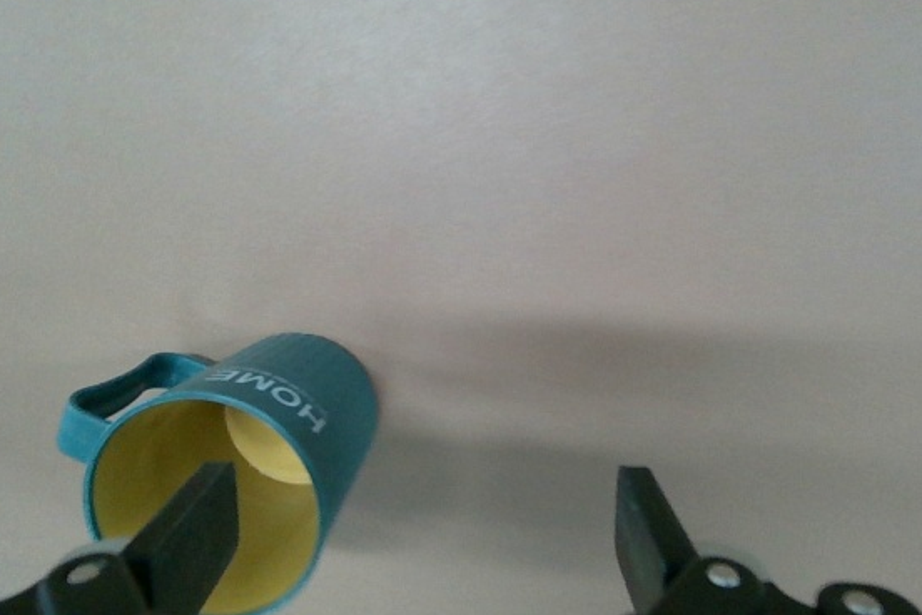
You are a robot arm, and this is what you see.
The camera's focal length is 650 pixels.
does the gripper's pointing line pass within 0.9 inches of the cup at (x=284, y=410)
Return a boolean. false
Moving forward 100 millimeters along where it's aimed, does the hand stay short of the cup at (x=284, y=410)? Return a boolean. false
